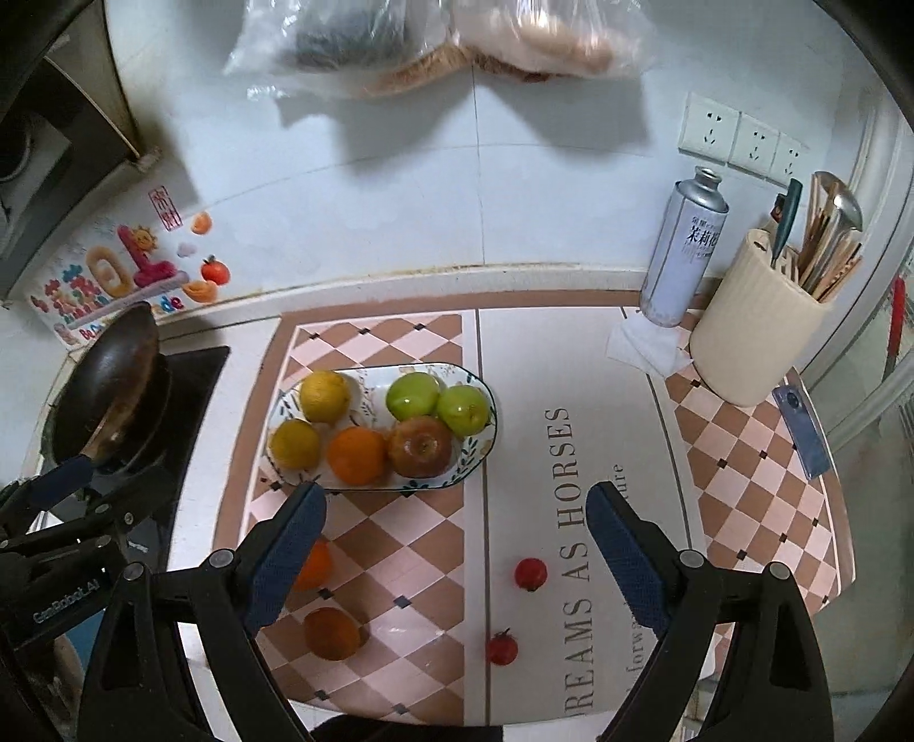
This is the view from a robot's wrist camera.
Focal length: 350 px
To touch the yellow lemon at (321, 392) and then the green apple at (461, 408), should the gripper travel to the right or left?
right

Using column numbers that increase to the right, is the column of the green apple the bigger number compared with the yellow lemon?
yes

